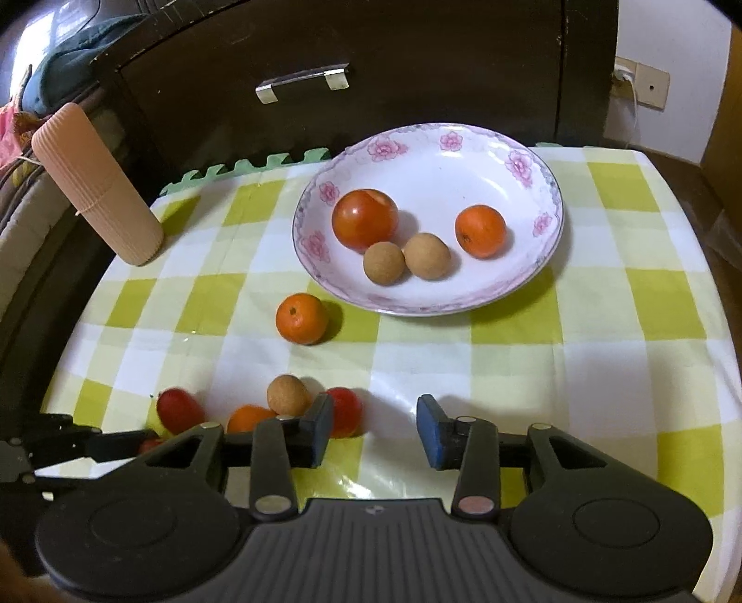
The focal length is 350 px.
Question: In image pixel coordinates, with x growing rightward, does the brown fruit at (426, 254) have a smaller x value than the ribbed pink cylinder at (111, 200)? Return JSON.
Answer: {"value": "no"}

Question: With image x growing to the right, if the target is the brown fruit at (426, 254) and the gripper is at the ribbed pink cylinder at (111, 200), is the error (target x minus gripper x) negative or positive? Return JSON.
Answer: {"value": "positive"}

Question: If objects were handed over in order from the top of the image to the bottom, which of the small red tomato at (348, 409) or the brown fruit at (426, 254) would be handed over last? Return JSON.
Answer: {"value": "the small red tomato"}

